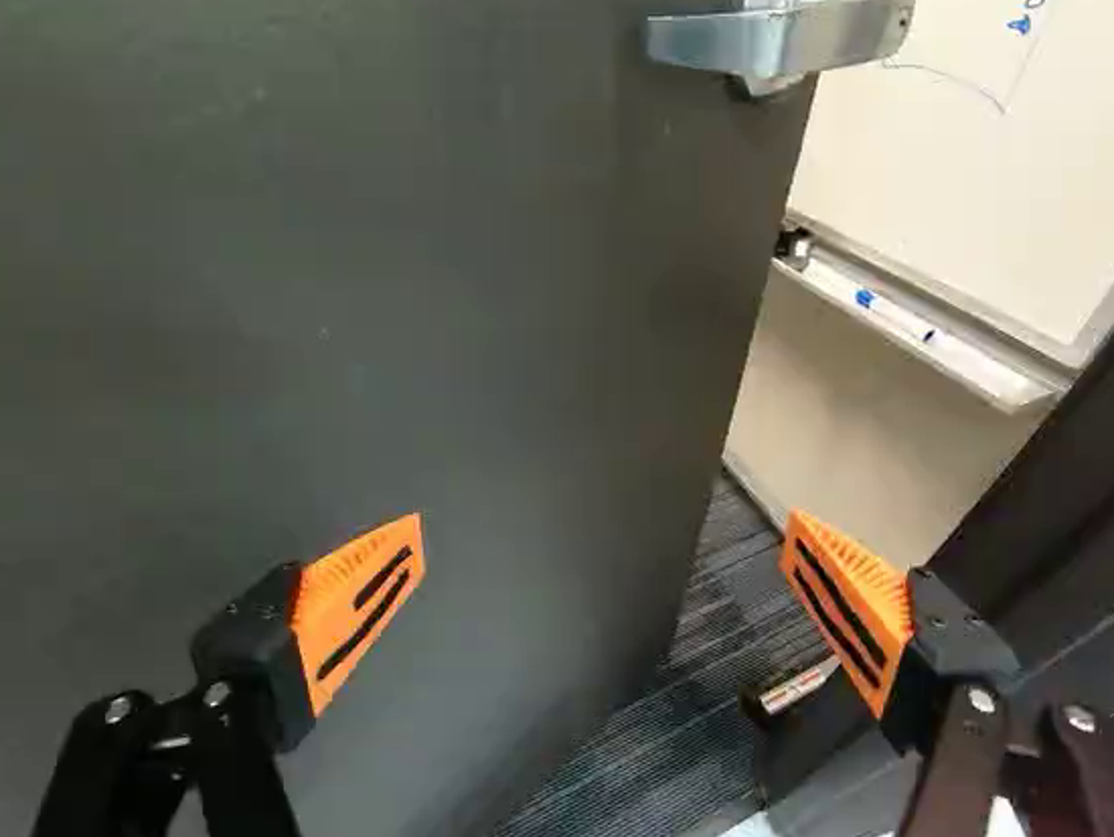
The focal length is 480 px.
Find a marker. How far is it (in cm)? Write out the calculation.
Location: (896, 317)
Opposite edges: (855, 293), (932, 337)
Apparent size = sqrt((932 - 855)**2 + (337 - 293)**2) = 89 px
Actual size ~ 11.9 cm
Distance = focal length * actual size / apparent size = 480 * 11.9 / 89 = 64.2 cm
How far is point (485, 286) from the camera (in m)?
0.25
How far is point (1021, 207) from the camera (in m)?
0.50
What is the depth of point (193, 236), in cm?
16.1
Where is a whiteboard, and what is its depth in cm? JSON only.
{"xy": [1017, 165], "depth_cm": 49.4}
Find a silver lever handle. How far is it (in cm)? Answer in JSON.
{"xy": [803, 23], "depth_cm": 19.8}
